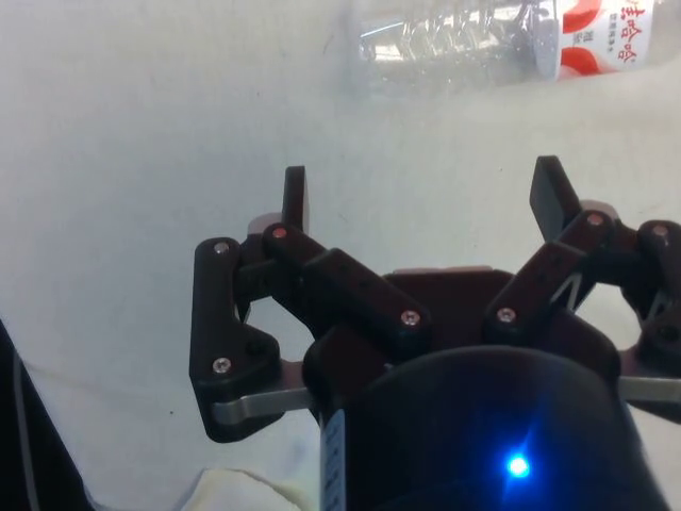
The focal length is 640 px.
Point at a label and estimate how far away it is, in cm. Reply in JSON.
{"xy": [603, 37], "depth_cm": 34.3}
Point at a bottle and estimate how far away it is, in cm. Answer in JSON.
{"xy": [421, 47], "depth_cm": 40.7}
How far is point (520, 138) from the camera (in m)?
0.445
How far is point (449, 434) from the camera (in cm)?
10.4
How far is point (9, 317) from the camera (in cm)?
54.8
